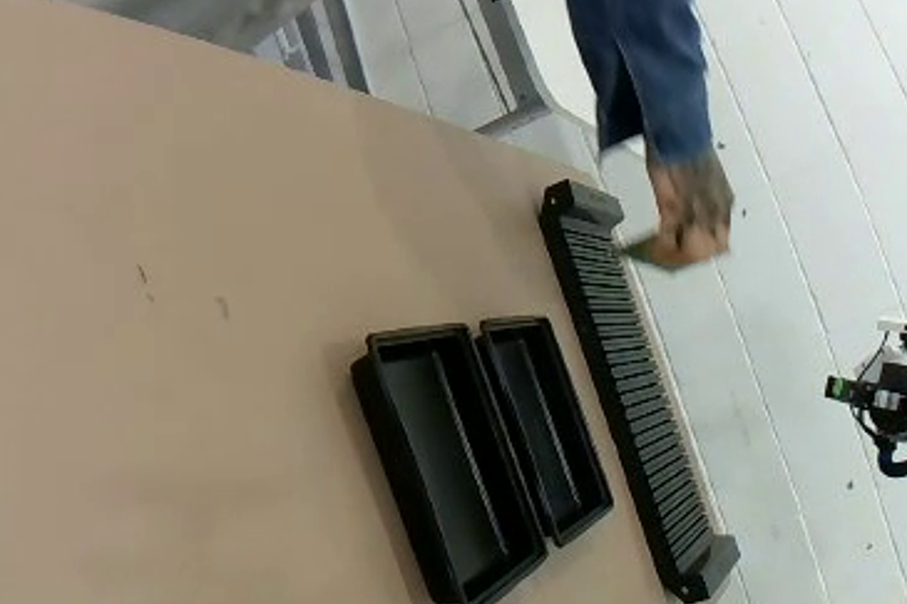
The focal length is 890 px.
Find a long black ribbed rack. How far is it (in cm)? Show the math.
Location: (577, 219)
Endpoints: (569, 183), (709, 594)
Size in pixels = √((709 − 569)² + (594 − 183)²) = 434 px
Real size ≈ 48.0 cm
Depth = focal length × real size ÷ size in pixels = 890 × 48.0 ÷ 434 = 98.4 cm
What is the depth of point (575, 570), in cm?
76.4
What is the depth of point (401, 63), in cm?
252.8
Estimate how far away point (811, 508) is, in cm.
206.3
